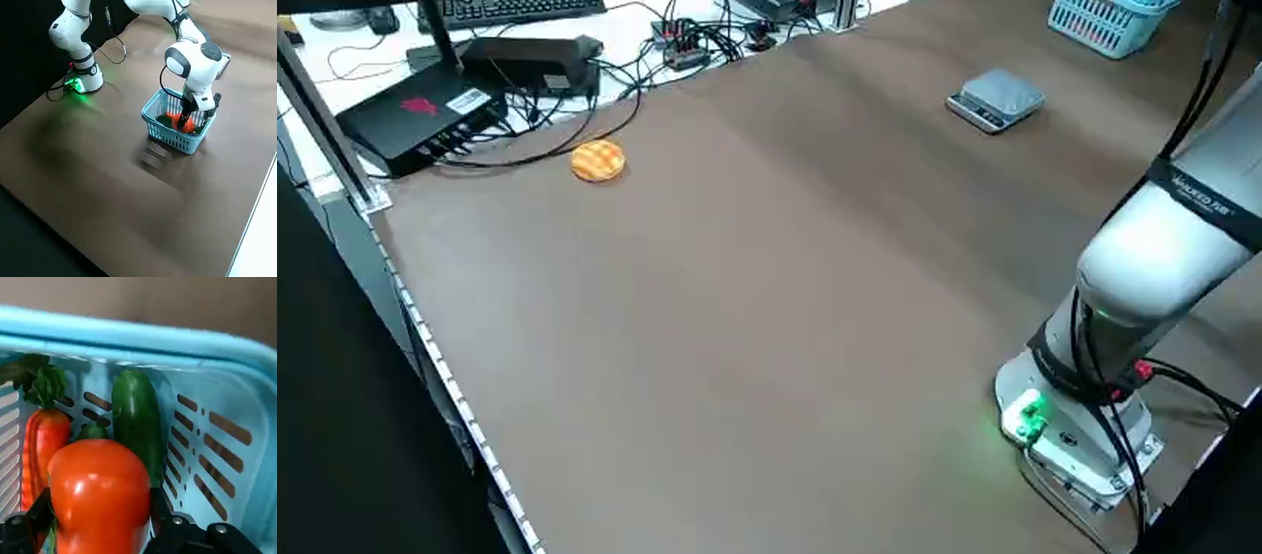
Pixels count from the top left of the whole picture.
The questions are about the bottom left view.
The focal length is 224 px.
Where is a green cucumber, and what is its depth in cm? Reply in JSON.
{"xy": [136, 422], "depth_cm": 20.5}
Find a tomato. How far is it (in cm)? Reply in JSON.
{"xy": [98, 488], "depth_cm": 11.1}
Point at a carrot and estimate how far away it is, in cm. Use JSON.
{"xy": [43, 444], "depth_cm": 20.4}
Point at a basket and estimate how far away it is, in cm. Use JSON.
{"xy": [104, 329], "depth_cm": 7.7}
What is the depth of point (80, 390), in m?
0.23
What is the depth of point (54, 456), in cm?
13.8
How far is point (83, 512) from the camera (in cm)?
10.9
